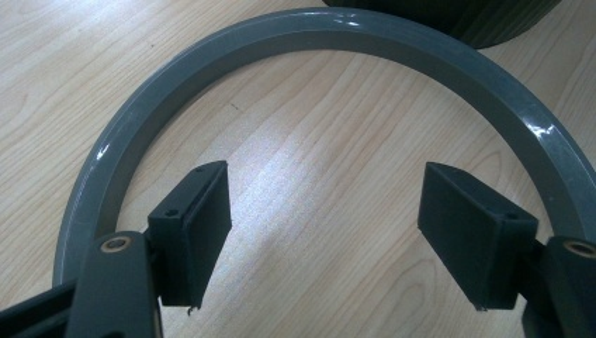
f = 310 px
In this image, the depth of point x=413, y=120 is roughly 18.1 centimetres.
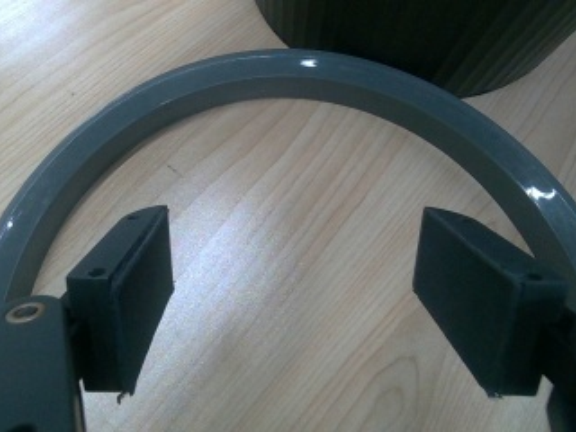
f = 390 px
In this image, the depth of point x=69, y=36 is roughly 21.4 centimetres.
